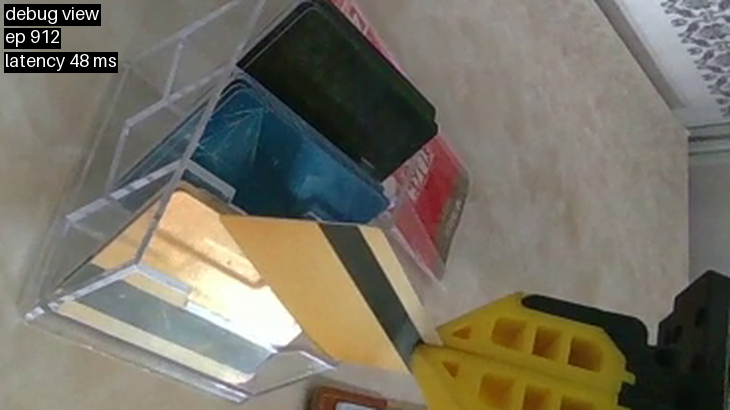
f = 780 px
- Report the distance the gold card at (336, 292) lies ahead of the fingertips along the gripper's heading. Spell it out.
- Five inches
